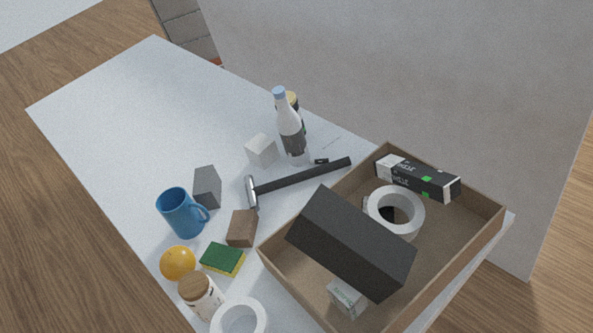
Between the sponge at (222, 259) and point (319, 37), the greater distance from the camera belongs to point (319, 37).
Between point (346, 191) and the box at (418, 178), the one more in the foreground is the box at (418, 178).
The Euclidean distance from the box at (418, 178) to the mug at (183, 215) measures 523 mm.
